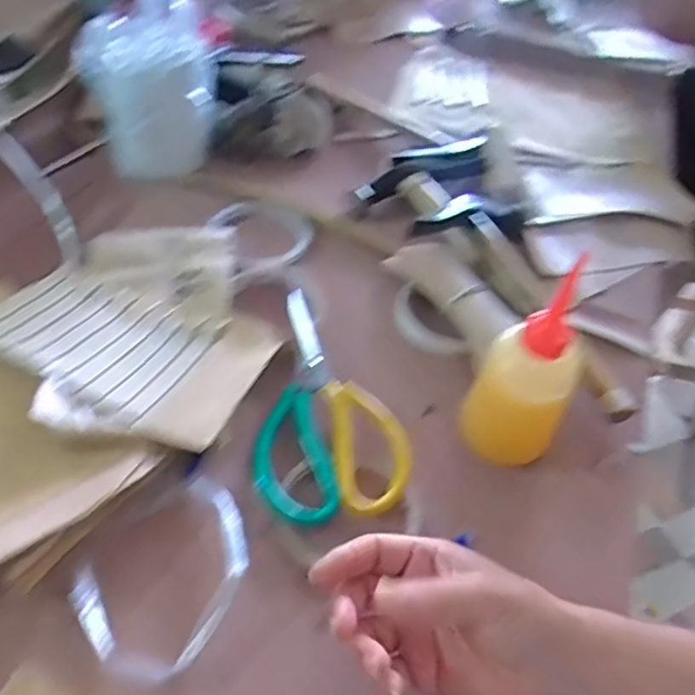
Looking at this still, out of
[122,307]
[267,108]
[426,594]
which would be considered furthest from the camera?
[267,108]

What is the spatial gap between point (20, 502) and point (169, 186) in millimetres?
350

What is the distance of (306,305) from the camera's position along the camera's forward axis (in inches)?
20.15

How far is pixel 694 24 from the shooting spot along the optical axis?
775mm

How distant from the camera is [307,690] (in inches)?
14.21

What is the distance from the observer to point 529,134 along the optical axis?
0.79 meters

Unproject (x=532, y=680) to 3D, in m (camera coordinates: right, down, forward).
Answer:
(0.093, 0.167, 0.315)

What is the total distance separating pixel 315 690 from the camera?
14.25 inches

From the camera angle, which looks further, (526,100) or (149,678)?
(526,100)

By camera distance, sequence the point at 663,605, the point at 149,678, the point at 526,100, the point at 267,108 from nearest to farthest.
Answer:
1. the point at 149,678
2. the point at 267,108
3. the point at 526,100
4. the point at 663,605

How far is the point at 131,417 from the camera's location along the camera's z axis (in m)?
0.41

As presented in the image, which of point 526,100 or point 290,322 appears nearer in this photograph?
point 290,322

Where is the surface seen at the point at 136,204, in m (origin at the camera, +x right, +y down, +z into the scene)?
(-0.202, -0.137, 0.602)

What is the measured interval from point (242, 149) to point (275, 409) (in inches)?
13.10

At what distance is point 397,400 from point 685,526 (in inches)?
37.27

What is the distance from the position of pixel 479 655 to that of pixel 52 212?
1.606 ft

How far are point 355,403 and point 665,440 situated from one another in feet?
3.74

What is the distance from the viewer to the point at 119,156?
0.62 metres

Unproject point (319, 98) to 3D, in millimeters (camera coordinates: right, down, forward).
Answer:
(-30, -272, 685)

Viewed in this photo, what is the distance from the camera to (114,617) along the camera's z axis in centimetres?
35.8

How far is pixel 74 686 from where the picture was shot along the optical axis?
335mm

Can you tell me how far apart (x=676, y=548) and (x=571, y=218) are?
0.83 metres
